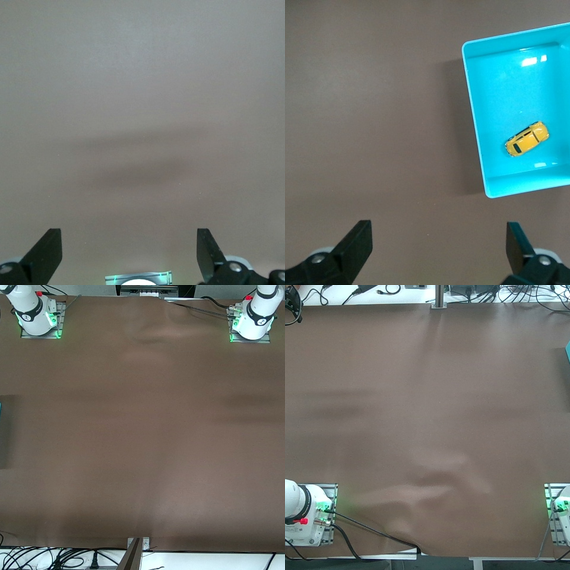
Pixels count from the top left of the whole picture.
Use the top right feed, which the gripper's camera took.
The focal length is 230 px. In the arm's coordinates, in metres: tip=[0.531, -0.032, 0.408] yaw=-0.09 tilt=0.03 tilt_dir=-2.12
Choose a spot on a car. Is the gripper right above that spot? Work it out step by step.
Car: pixel (526, 138)
Where the gripper would land: (452, 143)
Error right in the picture ≈ 0.171 m
Error up in the picture ≈ 0.015 m
Picture right, in the arm's axes = (cos(yaw), sin(yaw)) = (cos(-0.09), sin(-0.09)) = (0.996, -0.090)
Picture up, in the arm's axes = (-sin(yaw), cos(yaw)) = (0.090, 0.996)
Move = error right × picture right + error up × picture up = 0.171 × (0.996, -0.090) + 0.015 × (0.090, 0.996) = (0.172, 0.000) m
New position = tip + move = (0.531, -0.032) + (0.172, 0.000) = (0.703, -0.032) m
Length of the move = √(0.172² + 0.000²) = 0.172 m
Lined up (within 0.02 m)? 0.172 ≥ 0.02, so no
